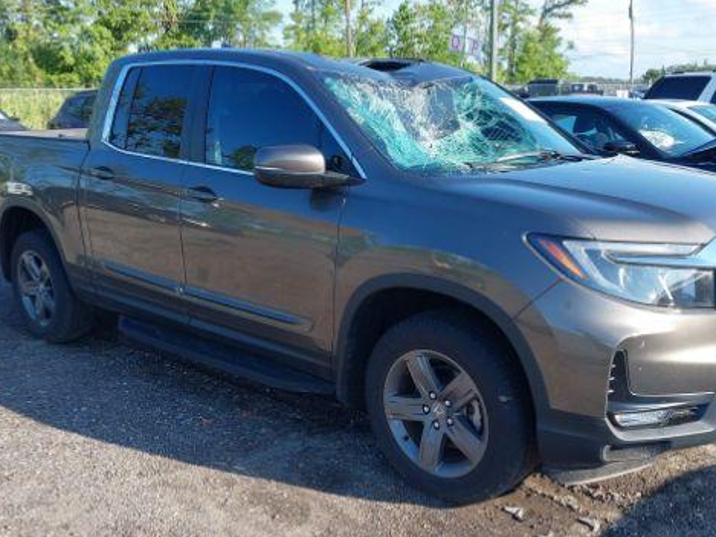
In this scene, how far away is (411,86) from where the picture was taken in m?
4.08

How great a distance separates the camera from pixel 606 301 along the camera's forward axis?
283 centimetres

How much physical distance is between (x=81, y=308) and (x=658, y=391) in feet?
13.0

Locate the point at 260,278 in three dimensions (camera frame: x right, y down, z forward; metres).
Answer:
(-0.47, 0.05, 3.95)

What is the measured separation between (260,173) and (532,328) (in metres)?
1.38

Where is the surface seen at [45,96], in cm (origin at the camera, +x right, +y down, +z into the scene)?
(-1173, -645, 3117)

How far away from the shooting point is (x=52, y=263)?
18.2 feet

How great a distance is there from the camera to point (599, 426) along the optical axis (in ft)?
9.50

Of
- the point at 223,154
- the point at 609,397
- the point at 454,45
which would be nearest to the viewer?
the point at 609,397

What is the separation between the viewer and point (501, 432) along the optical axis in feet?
10.3

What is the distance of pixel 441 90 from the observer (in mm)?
4178

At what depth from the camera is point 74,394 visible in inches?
189

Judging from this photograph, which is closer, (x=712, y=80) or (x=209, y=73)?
(x=209, y=73)

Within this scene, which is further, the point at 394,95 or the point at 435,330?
the point at 394,95

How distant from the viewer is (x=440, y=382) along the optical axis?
341 centimetres

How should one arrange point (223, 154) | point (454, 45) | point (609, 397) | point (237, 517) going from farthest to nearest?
point (454, 45), point (223, 154), point (237, 517), point (609, 397)

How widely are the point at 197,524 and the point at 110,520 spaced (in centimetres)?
36

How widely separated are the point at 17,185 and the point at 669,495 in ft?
14.8

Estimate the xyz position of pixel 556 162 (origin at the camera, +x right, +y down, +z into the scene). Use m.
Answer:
(0.97, -0.52, 3.92)

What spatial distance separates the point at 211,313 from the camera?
4.30 metres

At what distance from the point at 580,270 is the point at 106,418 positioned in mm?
2770

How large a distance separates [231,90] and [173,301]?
119 centimetres

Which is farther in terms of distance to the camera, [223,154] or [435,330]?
[223,154]
